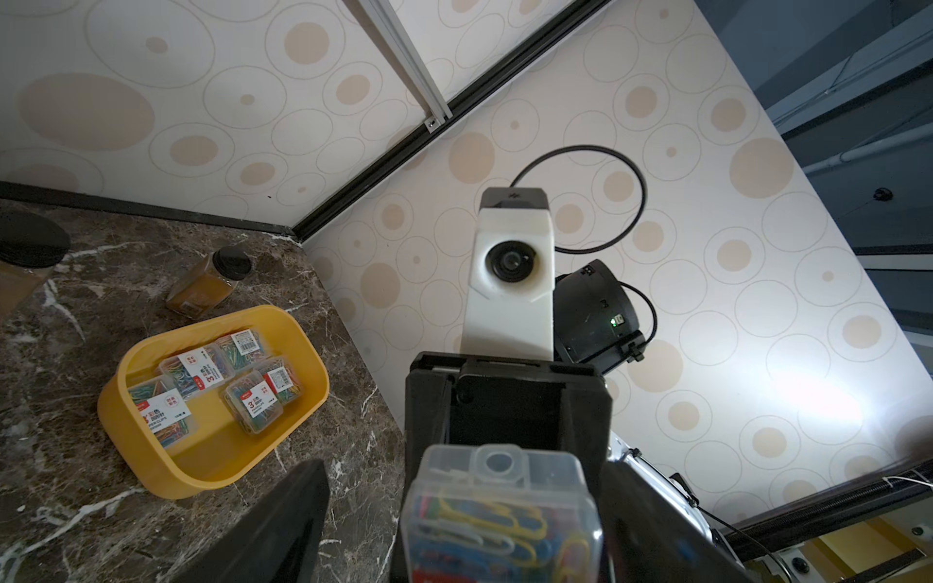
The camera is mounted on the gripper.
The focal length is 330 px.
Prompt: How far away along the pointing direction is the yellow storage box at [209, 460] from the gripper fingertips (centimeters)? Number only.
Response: 19.2

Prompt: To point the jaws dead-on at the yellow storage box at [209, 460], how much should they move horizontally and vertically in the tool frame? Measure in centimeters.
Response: left: 29.3, down: 24.5

